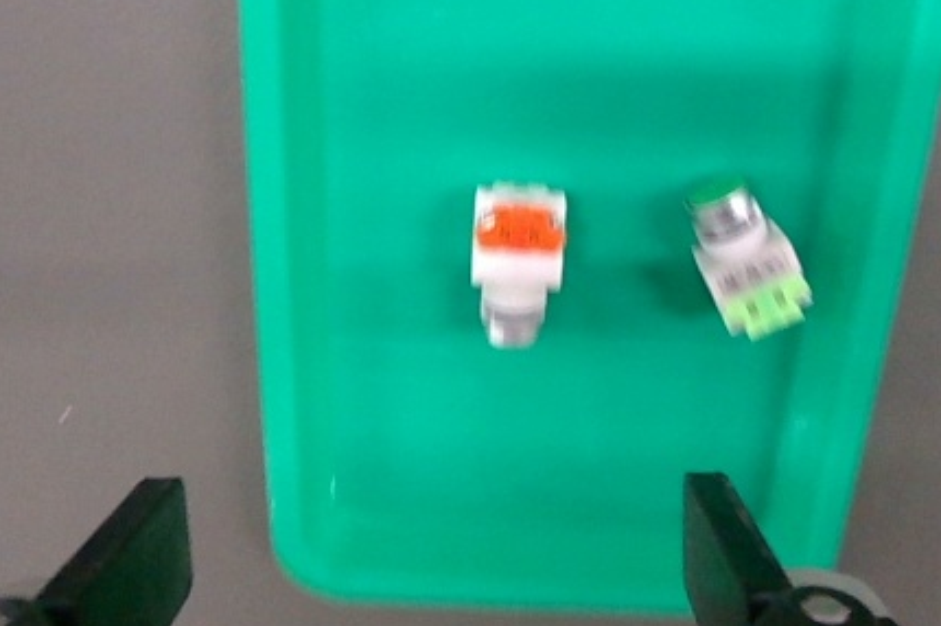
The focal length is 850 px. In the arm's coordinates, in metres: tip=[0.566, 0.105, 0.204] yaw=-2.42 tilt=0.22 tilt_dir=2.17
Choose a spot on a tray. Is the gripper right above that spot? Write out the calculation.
Tray: pixel (377, 71)
Going straight down, the gripper lands at: (478, 228)
Offset right in the picture ~ -0.040 m
Offset up in the picture ~ 0.059 m
Picture right, in the arm's axes = (cos(yaw), sin(yaw)) = (cos(-2.42), sin(-2.42)) = (-0.751, -0.661)
Picture up, in the arm's axes = (-sin(yaw), cos(yaw)) = (0.661, -0.751)
Move = offset right * picture right + offset up * picture up = -0.040 * (-0.751, -0.661) + 0.059 * (0.661, -0.751) = (0.069, -0.018) m
New position = tip + move = (0.566, 0.105) + (0.069, -0.018) = (0.635, 0.087) m
Length of the move = sqrt(0.069**2 + (-0.018)**2) = 0.071 m
Lined up (within 0.02 m)? 0.071 >= 0.02, so no
